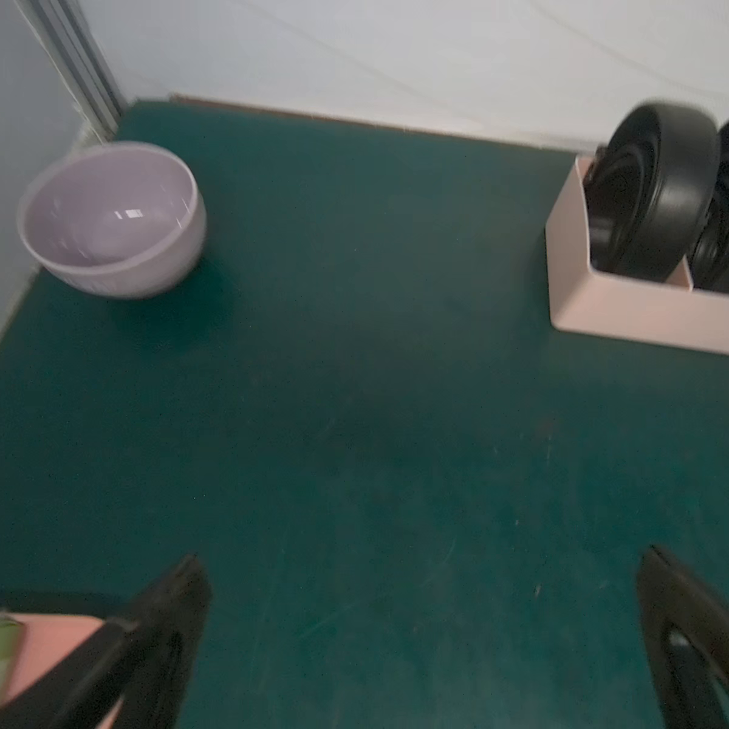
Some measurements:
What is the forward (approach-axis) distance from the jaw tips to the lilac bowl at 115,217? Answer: It's 28.9 cm.
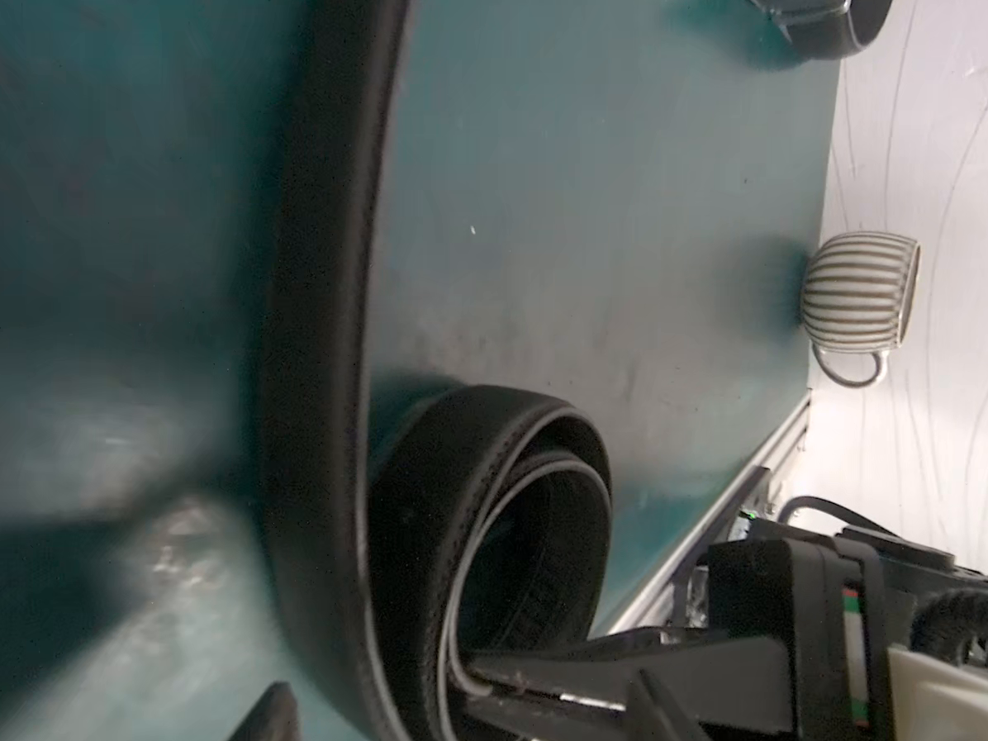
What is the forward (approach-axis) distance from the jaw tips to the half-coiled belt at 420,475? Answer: It's 4.8 cm.
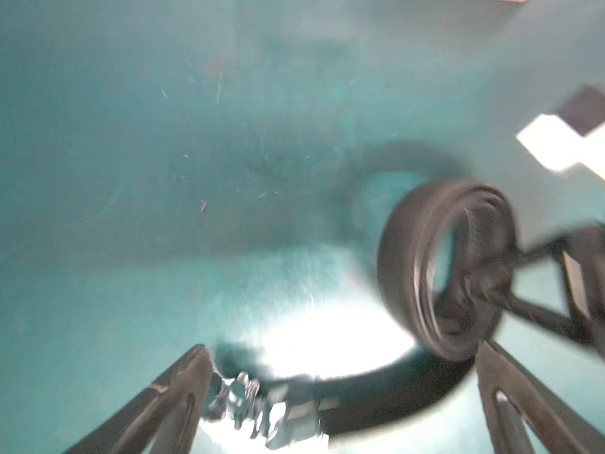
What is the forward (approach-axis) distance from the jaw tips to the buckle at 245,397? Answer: It's 4.8 cm.
